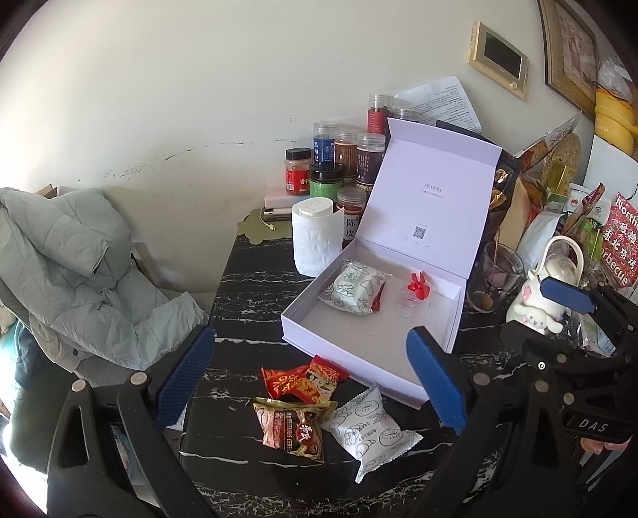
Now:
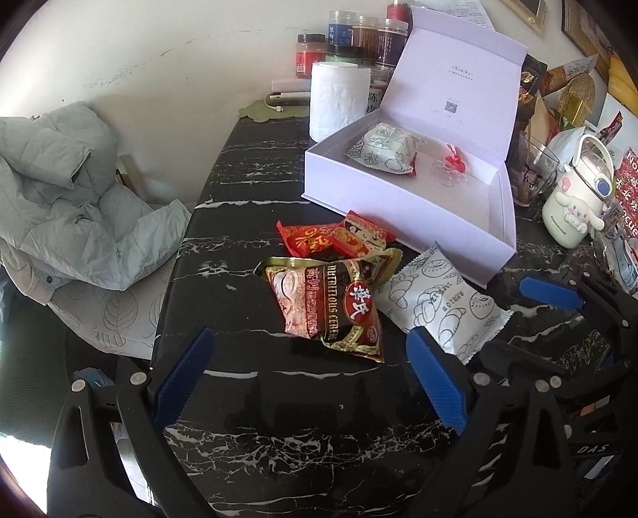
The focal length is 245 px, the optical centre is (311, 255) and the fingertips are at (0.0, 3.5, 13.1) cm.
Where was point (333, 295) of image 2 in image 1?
[289, 428]
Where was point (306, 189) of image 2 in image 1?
[285, 335]
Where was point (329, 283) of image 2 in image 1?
[287, 422]
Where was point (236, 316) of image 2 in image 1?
[235, 427]
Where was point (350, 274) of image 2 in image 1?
[299, 418]
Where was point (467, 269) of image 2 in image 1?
[403, 397]
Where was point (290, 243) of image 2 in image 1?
[269, 385]
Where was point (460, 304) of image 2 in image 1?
[371, 437]
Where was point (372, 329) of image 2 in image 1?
[313, 446]
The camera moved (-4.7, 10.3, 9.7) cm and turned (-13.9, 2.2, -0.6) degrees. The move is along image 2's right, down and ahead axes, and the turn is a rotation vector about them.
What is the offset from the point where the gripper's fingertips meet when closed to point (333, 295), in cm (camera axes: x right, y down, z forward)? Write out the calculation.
Match in image 1: (289, 428)
Lens distortion: too large to triangulate
Depth ≈ 15.3 cm
Right of the camera = (x − centre x) × depth / focal length = (333 − 311) × 15.3 / 245 = 1.4 cm
Down from the camera = (y − centre y) × depth / focal length = (295 − 255) × 15.3 / 245 = 2.5 cm
Offset = (right, down, depth) − fingertips = (1.4, 2.5, 15.3) − (0.0, 3.5, 13.1) = (1.4, -1.0, 2.2) cm
Between the fingers? no
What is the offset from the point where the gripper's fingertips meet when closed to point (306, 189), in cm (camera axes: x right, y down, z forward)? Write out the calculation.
Match in image 1: (285, 335)
Lens distortion: too large to triangulate
Depth ≈ 26.3 cm
Right of the camera ≈ -0.5 cm
Down from the camera ≈ -7.3 cm
Offset = (right, down, depth) − fingertips = (-0.5, -7.3, 26.3) − (0.0, 3.5, 13.1) = (-0.5, -10.8, 13.2) cm
Between the fingers? no
